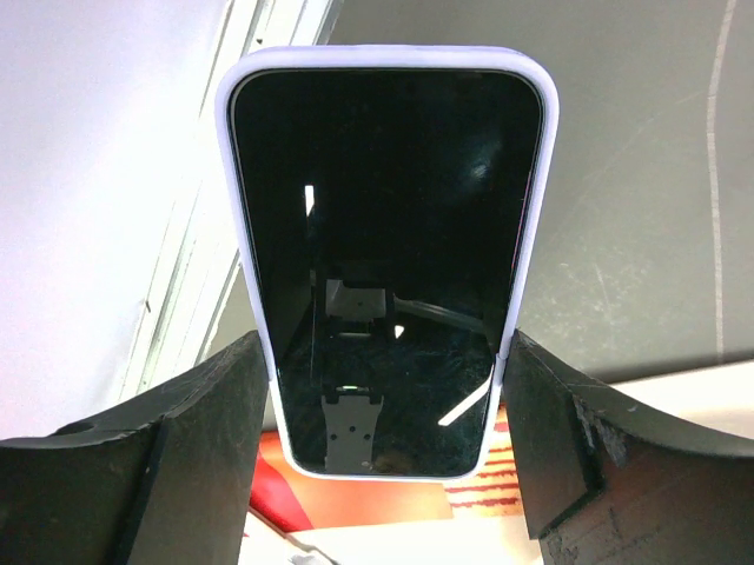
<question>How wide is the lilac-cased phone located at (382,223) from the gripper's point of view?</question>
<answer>About 3.0 inches</answer>
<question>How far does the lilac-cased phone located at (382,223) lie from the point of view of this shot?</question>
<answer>About 4.6 inches</answer>
